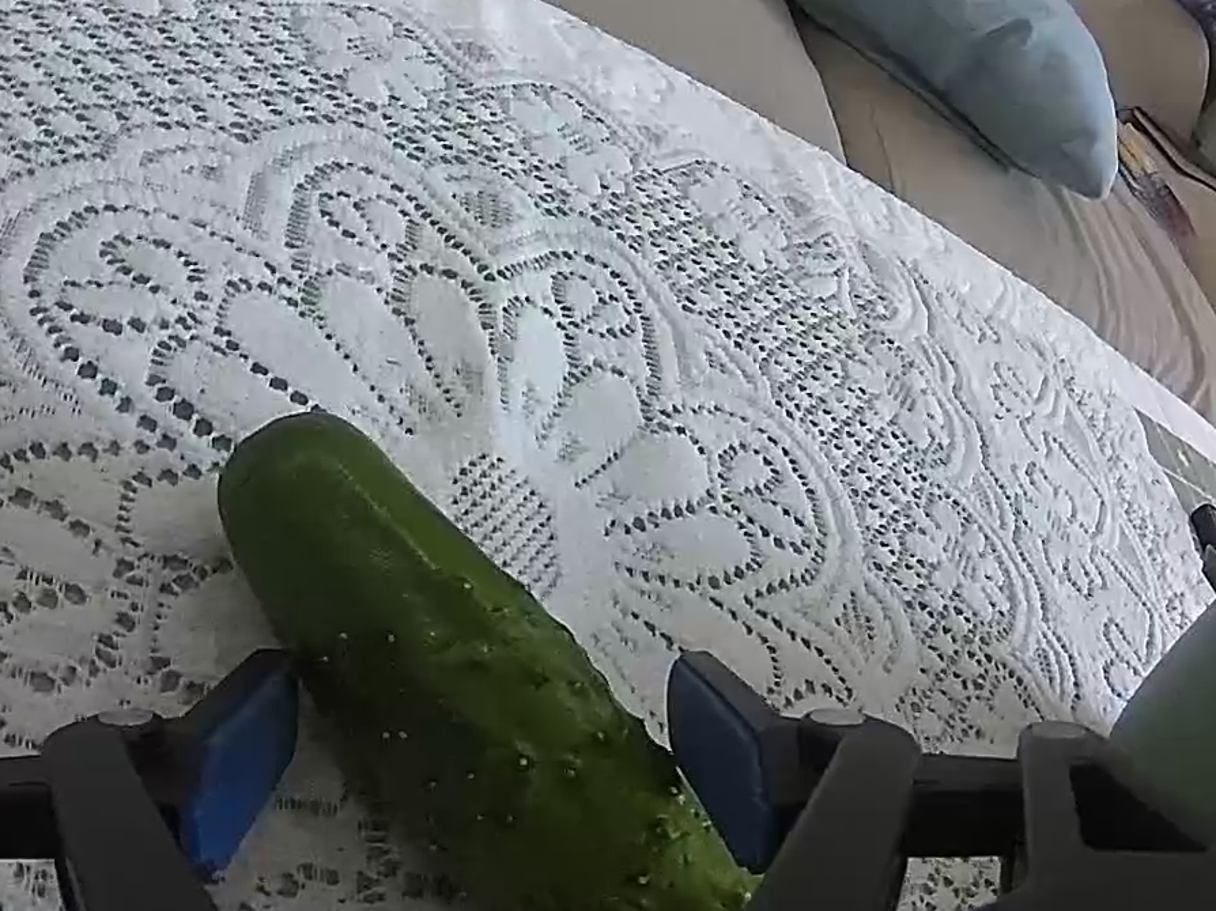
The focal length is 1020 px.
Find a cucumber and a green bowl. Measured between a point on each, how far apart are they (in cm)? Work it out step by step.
Cucumber: pixel (467, 713), depth ≈ 13.7 cm
Green bowl: pixel (1200, 730), depth ≈ 20.5 cm
Difference in the image plane ≈ 19.1 cm
Depth difference = 20.5 - 13.7 = 6.8 cm
Straight-line distance = sqrt(difference in the image plane^2 + depth difference^2) = sqrt(19.1^2 + 6.8^2) = 20.3 cm
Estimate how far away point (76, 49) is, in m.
0.240
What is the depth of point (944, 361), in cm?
39.5
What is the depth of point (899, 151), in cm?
59.6
